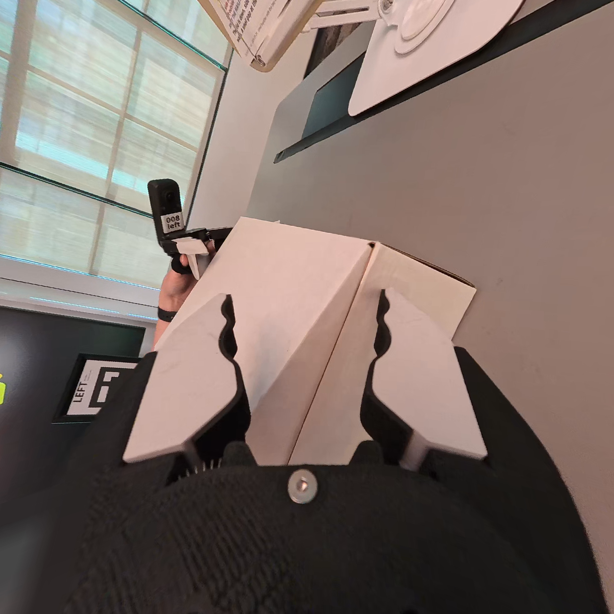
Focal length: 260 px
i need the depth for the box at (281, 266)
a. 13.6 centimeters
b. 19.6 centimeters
b
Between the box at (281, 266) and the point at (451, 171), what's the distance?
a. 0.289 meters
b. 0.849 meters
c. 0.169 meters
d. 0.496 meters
c
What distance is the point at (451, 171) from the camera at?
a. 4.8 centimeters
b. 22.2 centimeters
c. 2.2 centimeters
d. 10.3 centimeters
b
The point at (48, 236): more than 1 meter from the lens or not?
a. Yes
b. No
a
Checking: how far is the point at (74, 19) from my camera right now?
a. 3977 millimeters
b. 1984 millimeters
b
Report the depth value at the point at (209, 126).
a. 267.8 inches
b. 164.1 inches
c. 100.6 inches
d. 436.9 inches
c
